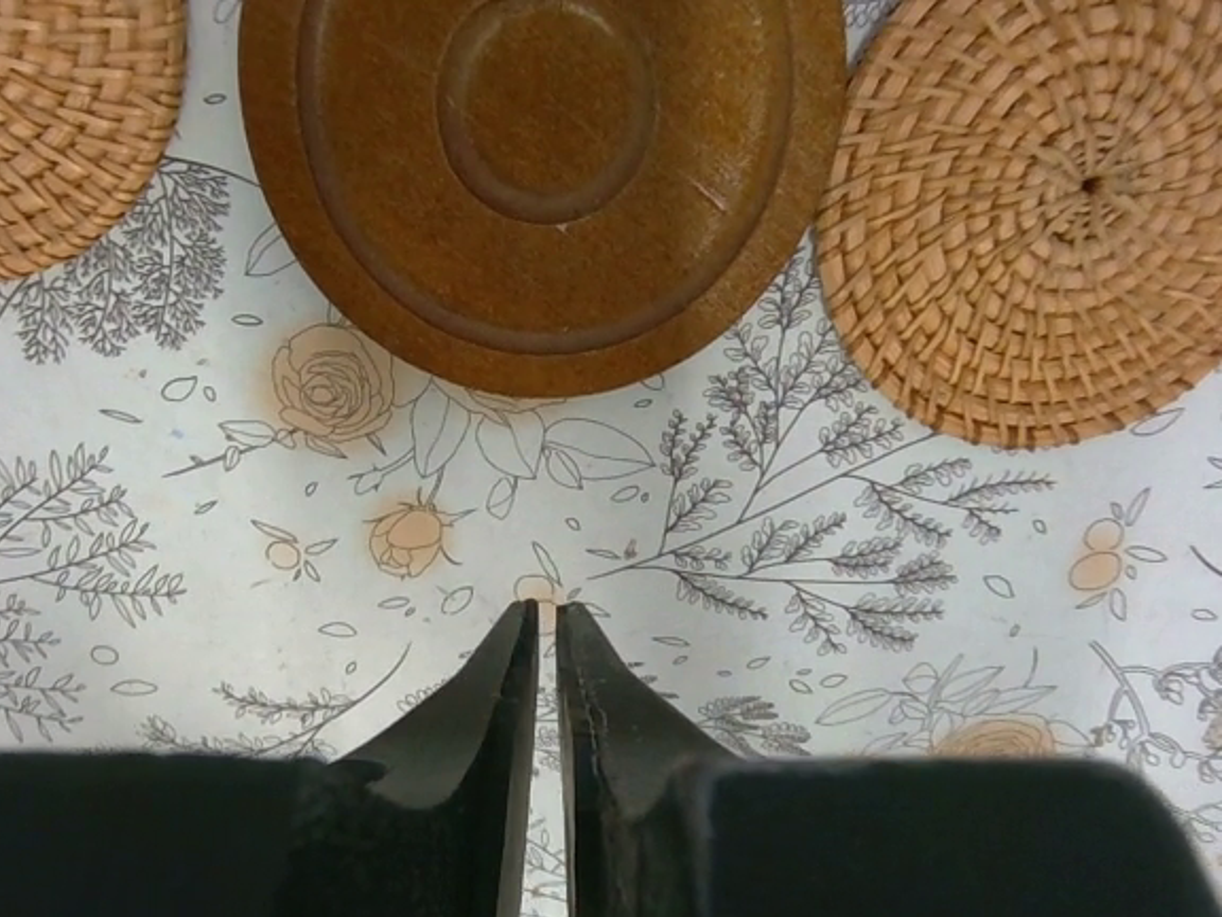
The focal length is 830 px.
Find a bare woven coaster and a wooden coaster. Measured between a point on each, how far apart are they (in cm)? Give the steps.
Bare woven coaster: pixel (1021, 213), depth ≈ 16.6 cm
Wooden coaster: pixel (539, 192), depth ≈ 15.9 cm
Gap in the image plane ≈ 9.7 cm
Depth gap = 16.6 − 15.9 = 0.7 cm
Total distance = √(gap in the image plane² + depth gap²) = √(9.7² + 0.7²) = 9.7 cm
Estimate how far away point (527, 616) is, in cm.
13.7
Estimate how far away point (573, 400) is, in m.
0.184
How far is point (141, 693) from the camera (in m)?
0.210
